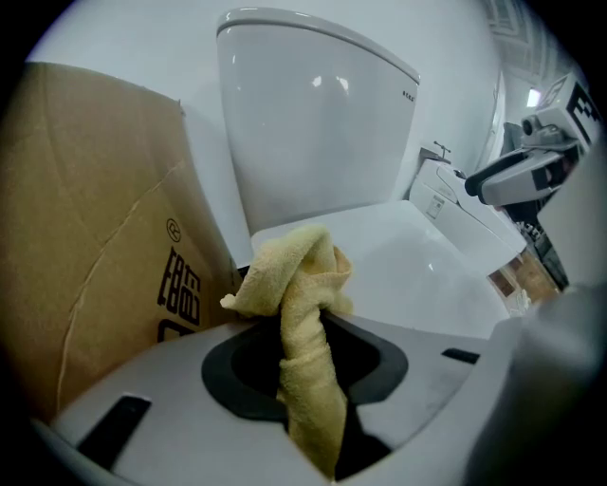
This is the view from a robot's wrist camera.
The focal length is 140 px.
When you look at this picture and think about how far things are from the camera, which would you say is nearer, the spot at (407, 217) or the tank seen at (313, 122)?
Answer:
the tank seen at (313, 122)
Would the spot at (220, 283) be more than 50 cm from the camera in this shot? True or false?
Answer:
false
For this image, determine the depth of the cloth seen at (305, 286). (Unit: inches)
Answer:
3.5 in
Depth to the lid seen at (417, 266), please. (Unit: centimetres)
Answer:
17.9 cm
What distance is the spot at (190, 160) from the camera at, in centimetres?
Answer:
24.7 cm
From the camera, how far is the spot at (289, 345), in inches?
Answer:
2.9 in
